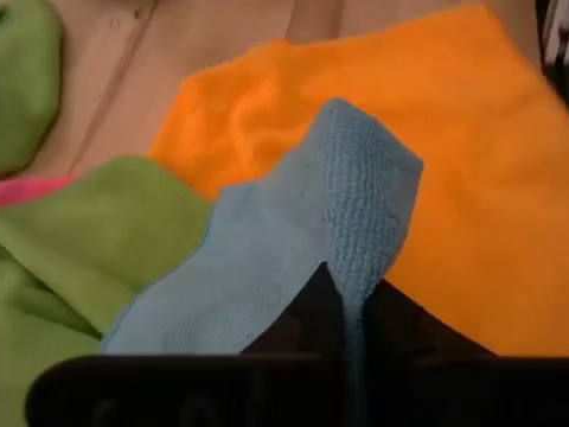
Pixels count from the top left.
<question>Under 8 inches from the camera, the point at (78, 58)? Return a boolean.</question>
<answer>false</answer>
<question>Would the point at (37, 59) be more than 7 inches from the camera in this shot? Return a boolean.</question>
<answer>true</answer>
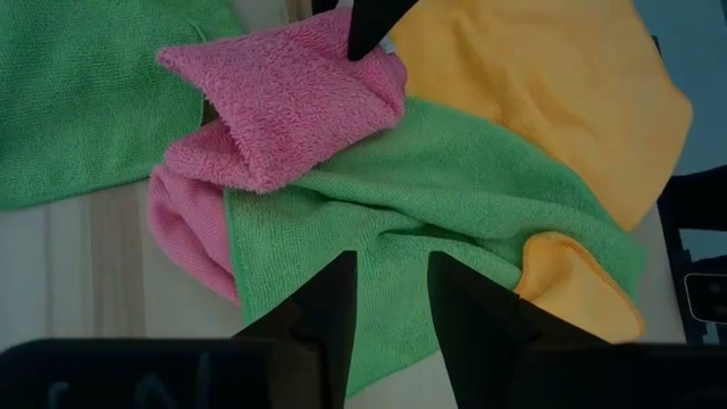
<question>Under 6.6 inches from the camera, the point at (173, 127)? Return a boolean.</question>
<answer>false</answer>
<question>Would the point at (671, 294) be more than 20 inches from the camera in this shot? Return a boolean.</question>
<answer>false</answer>
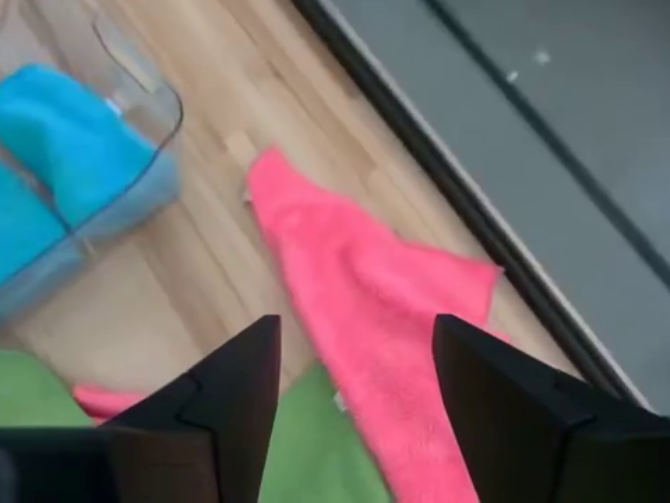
<question>Under 130 inches from the camera, the point at (591, 250)? Return a boolean.</question>
<answer>true</answer>
<question>Would the point at (501, 375) be more than 2 inches from the camera in this shot? Return a boolean.</question>
<answer>true</answer>
